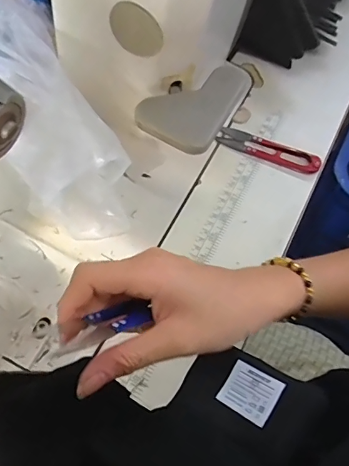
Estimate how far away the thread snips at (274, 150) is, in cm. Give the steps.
Edge pixels: (217, 134), (320, 168)
Physical span ≈ 11.7 cm
Apparent span = √((320 - 217)² + (168 - 134)²) = 108 px
Focal length ≈ 450 px
Depth = focal length × physical span / apparent span = 450 × 11.7 / 108 = 48.8 cm
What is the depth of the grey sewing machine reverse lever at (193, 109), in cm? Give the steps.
Edge pixels: (138, 127), (251, 78)
Physical span ≈ 11.3 cm
Apparent span = √((251 - 138)² + (127 - 78)²) = 123 px
Depth = focal length × physical span / apparent span = 450 × 11.3 / 123 = 41.3 cm
